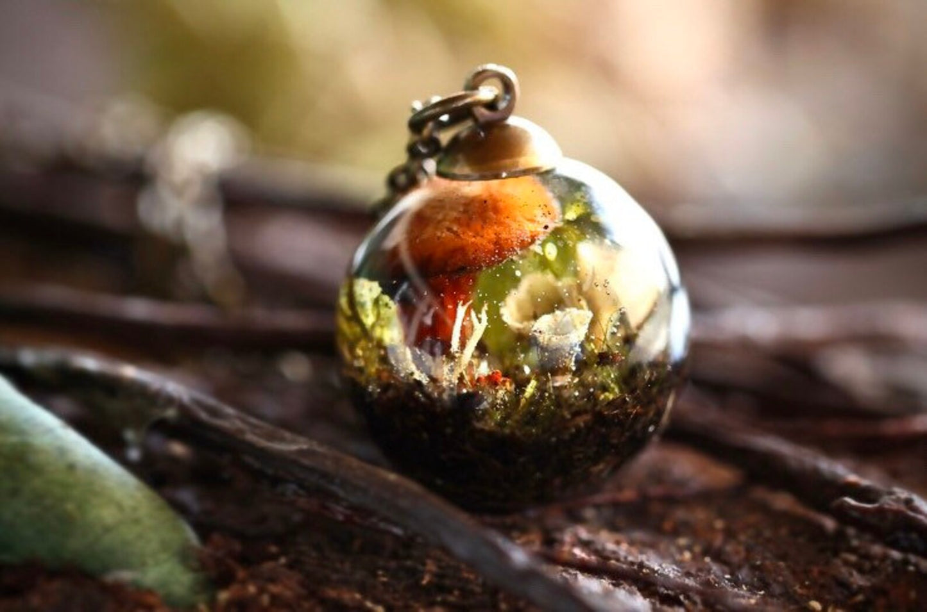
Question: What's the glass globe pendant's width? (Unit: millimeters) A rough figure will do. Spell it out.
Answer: Nineteen millimetres.

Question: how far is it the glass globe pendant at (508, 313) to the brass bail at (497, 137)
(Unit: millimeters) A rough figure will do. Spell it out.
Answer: Eleven millimetres.

